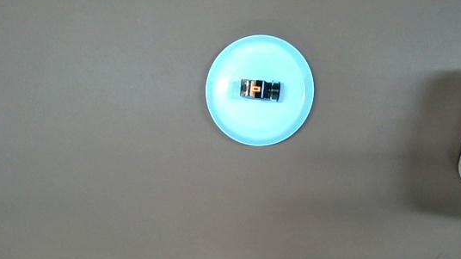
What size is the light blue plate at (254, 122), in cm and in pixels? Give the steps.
Real span ≈ 18.6 cm
Opposite edges: (259, 35), (259, 145)
Span in the image = 145 - 35 = 110 px
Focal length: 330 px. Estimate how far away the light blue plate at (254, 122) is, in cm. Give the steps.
Distance = focal length × real span / span in the image = 330 × 18.6 / 110 = 55.8 cm
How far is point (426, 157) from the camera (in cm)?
59.7
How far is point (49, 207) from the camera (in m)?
0.65
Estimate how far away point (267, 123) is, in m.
0.59
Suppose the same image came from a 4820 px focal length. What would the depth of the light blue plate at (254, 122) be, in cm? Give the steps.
Distance = focal length × real span / span in the image = 4820 × 18.6 / 110 = 815.0 cm
